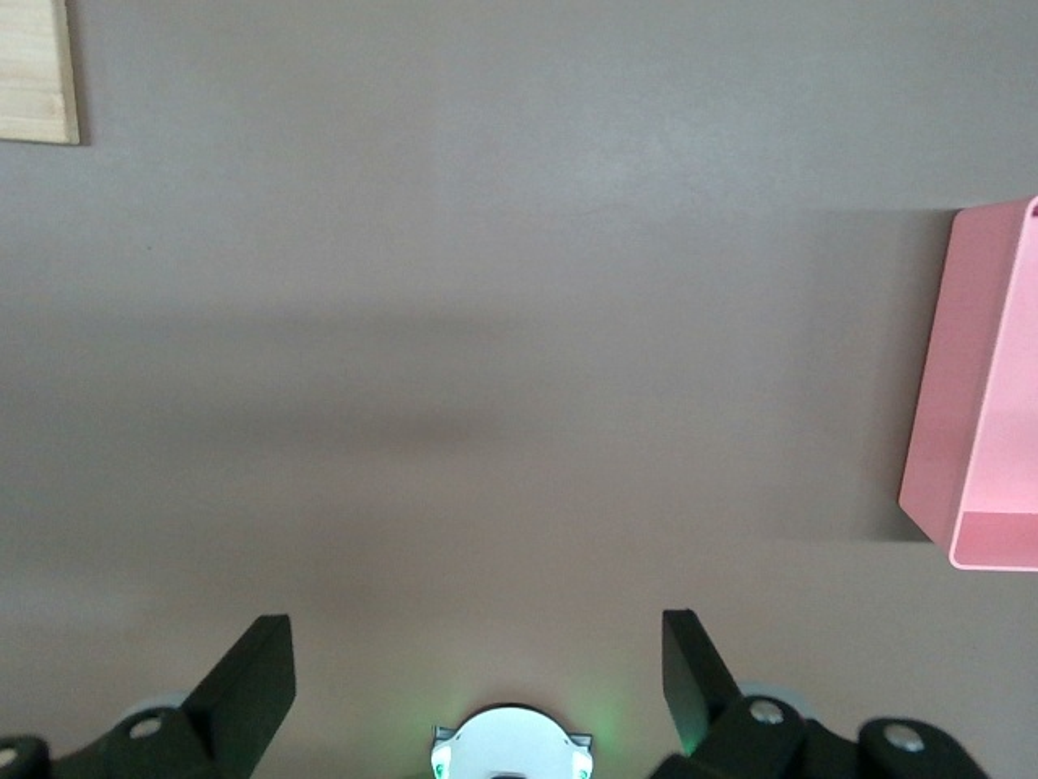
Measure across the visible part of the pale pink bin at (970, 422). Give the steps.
Physical size ~ 31.8 cm
Opposite edges: (969, 210), (969, 567)
Size in the image = 567 - 210 = 357 px
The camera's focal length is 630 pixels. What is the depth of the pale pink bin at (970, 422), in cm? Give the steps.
Distance = focal length * physical size / size in the image = 630 * 31.8 / 357 = 56.1 cm
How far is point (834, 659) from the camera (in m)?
0.70
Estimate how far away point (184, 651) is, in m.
0.71
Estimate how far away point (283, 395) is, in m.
0.63
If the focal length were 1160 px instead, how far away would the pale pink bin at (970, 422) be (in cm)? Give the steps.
Distance = focal length * physical size / size in the image = 1160 * 31.8 / 357 = 103.3 cm
